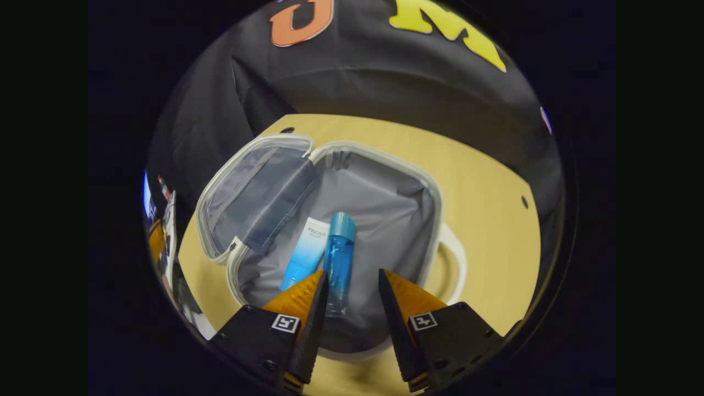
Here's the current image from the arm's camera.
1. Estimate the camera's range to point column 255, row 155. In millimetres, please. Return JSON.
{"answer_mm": 339}
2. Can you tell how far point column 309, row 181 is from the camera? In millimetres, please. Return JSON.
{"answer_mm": 264}
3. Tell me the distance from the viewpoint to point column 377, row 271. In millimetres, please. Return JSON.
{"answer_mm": 210}
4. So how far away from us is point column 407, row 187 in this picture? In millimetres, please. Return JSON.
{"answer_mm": 259}
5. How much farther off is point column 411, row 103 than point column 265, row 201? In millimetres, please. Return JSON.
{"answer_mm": 189}
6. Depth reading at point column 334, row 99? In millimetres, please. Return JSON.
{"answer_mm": 505}
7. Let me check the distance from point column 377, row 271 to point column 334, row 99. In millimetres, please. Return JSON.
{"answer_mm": 596}
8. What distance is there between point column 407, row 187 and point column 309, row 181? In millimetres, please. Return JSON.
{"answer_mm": 153}
